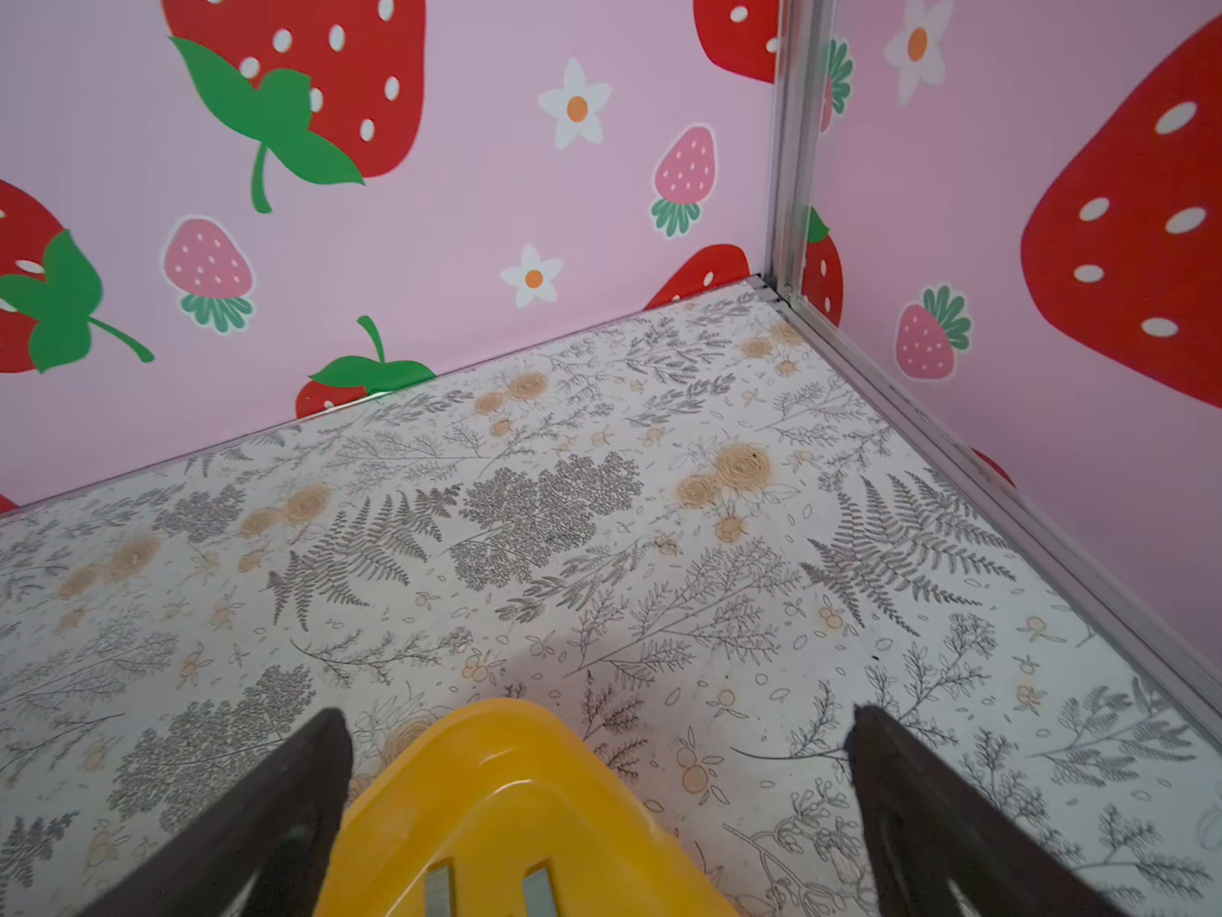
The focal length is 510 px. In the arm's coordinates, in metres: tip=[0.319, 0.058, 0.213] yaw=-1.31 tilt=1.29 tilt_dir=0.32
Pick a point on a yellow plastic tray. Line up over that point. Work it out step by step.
Yellow plastic tray: pixel (499, 800)
Going straight down, the gripper lands at: (663, 884)
Error right in the picture: about -0.084 m
Error up in the picture: about 0.041 m
Picture right, in the arm's axes = (cos(yaw), sin(yaw)) = (cos(-1.31), sin(-1.31)) = (0.258, -0.966)
Picture up, in the arm's axes = (-sin(yaw), cos(yaw)) = (0.966, 0.258)
Move = error right * picture right + error up * picture up = -0.084 * (0.258, -0.966) + 0.041 * (0.966, 0.258) = (0.018, 0.092) m
Goal = tip + move = (0.319, 0.058) + (0.018, 0.092) = (0.337, 0.150) m
Distance to move = sqrt(0.018^2 + 0.092^2) = 0.094 m
Lined up to begin with (within 0.02 m)? 0.094 >= 0.02, so no
